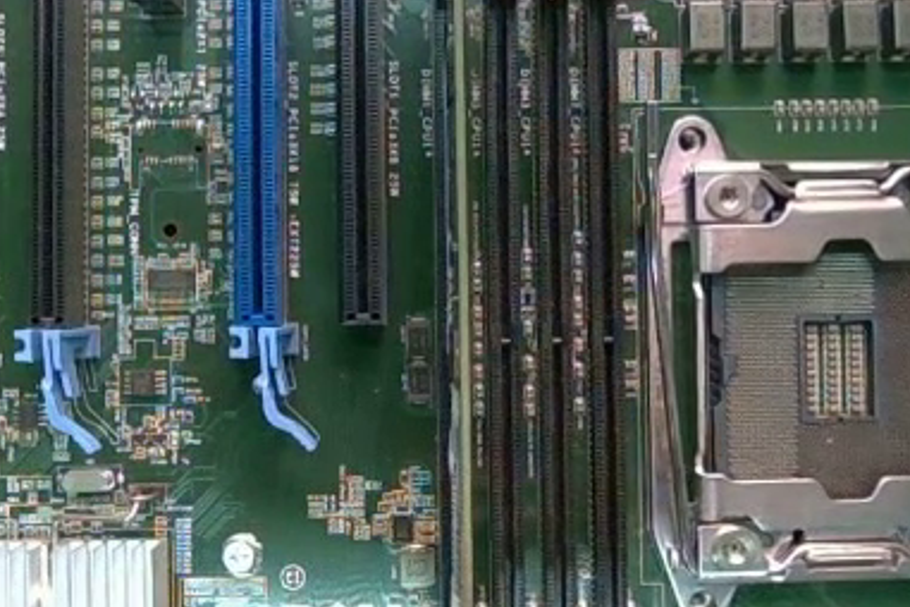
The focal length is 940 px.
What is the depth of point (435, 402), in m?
0.193
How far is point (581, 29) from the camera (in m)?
0.193
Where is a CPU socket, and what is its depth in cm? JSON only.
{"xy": [846, 402], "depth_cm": 19.1}
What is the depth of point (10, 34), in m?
0.195
